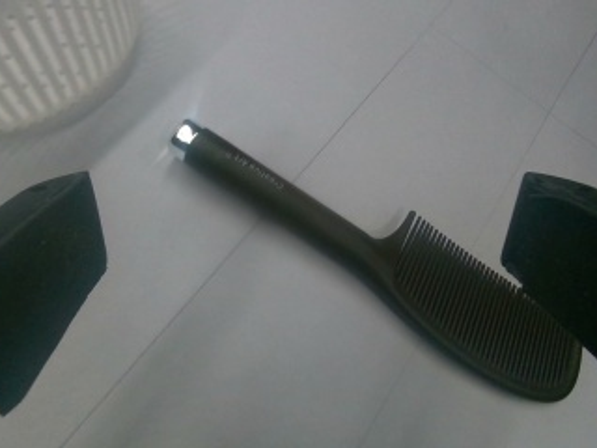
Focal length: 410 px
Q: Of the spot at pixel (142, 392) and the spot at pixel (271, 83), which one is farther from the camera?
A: the spot at pixel (271, 83)
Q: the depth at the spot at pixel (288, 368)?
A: approx. 0.172 m
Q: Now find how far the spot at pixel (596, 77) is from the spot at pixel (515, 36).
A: approx. 0.060 m
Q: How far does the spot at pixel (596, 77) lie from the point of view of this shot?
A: approx. 0.278 m
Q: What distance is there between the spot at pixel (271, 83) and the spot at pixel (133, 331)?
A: approx. 0.143 m
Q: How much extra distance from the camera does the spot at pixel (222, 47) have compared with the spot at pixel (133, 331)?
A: approx. 0.056 m
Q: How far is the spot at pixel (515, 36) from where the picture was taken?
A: approx. 0.275 m
